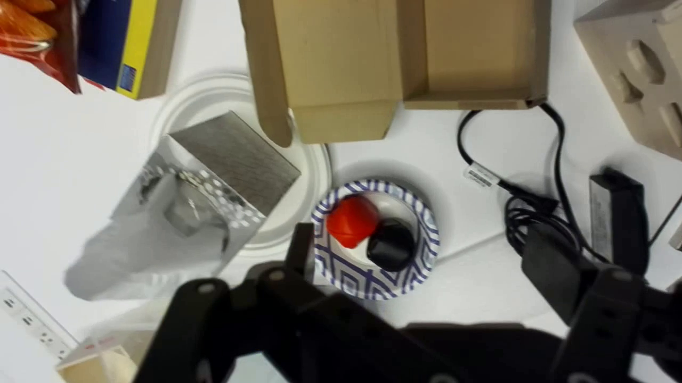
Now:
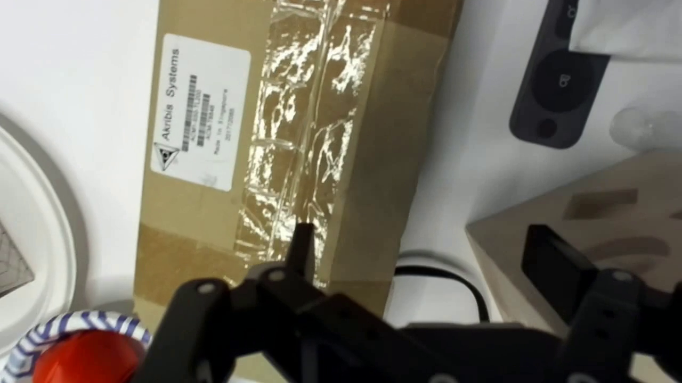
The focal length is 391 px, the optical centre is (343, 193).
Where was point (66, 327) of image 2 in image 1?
[338, 195]
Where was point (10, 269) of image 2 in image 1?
[294, 174]
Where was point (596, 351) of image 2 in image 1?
on the gripper
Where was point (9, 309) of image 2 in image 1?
[292, 206]
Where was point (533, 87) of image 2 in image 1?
out of view
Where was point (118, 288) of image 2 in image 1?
[352, 172]
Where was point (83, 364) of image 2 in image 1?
[356, 213]
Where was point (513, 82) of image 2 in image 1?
out of view
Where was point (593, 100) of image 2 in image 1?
out of view
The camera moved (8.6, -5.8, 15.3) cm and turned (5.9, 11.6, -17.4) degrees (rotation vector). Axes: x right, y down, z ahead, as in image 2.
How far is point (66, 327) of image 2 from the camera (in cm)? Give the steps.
Same point in image 1: (338, 195)
Lens distortion: small
With the camera's turn undone = (338, 195) rotated by (-5.9, -11.6, 17.4) degrees = (252, 222)
Shift in x = 252 - 66 = 186 px
Pixels from centre = 252 - 343 = -91 px
Depth = (focal length * move right - pixels from centre * move ahead) / shift = (391 * 8.6 - (-91) * 15.3) / 186 = (3362.6 - (-1392.3)) / 186 = 4754.9 / 186 = 25.6 cm
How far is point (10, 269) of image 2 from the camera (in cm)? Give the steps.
Same point in image 1: (294, 174)
Lens distortion: small
With the camera's turn undone = (294, 174) rotated by (-5.9, -11.6, 17.4) degrees = (214, 187)
Shift in x = 214 - 10 = 204 px
Pixels from centre = 214 - 343 = -129 px
Depth = (focal length * move right - pixels from centre * move ahead) / shift = (391 * 8.6 - (-129) * 15.3) / 204 = (3362.6 - (-1973.7)) / 204 = 5336.3 / 204 = 26.2 cm
